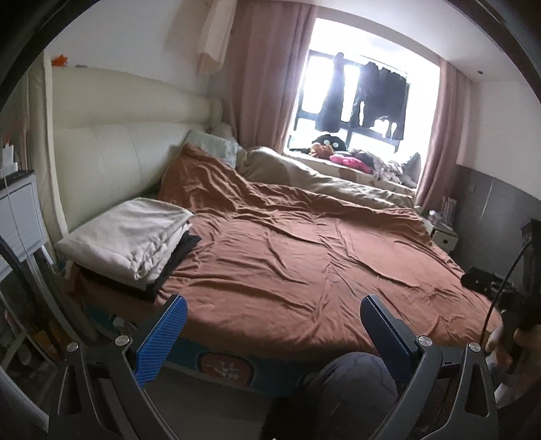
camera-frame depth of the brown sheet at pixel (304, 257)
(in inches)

27.0 in.

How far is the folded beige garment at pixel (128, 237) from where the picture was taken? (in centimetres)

41.1 cm.

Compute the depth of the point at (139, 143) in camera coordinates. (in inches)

31.0 in.

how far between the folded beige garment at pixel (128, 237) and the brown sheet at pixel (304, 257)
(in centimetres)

53.1 cm.

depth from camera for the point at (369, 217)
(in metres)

1.099 m.

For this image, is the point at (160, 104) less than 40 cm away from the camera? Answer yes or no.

No.

